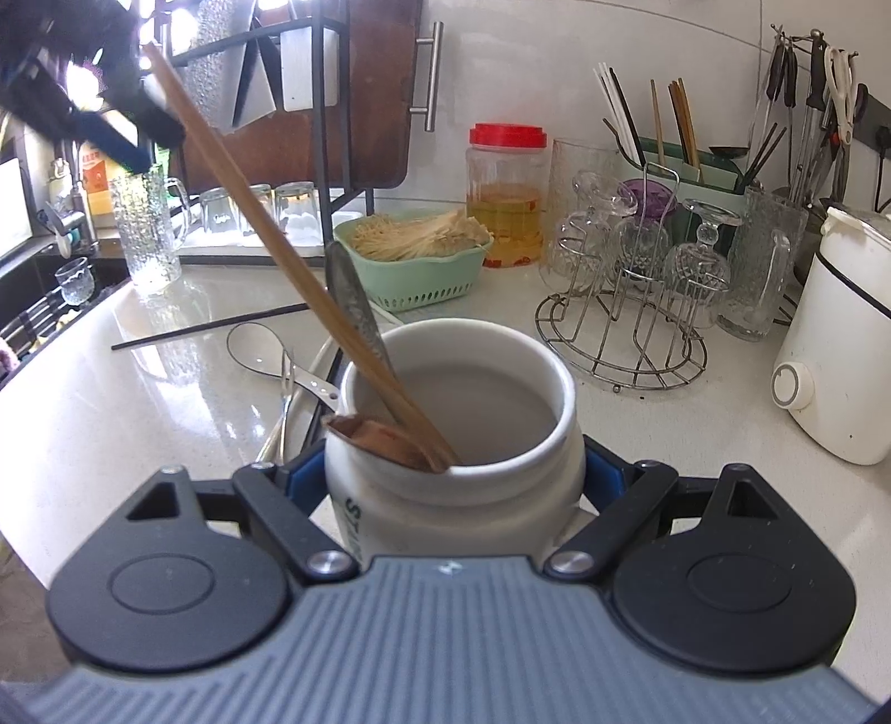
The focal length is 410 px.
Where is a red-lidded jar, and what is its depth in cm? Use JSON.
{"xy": [505, 154], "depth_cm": 42.2}
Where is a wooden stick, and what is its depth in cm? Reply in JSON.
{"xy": [660, 147], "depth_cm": 39.9}
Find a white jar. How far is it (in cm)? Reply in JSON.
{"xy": [493, 388], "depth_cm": 13.3}
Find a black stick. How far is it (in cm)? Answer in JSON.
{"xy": [292, 307], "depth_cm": 38.6}
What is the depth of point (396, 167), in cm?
46.5
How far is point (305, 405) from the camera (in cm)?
27.5
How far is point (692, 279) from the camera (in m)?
0.326
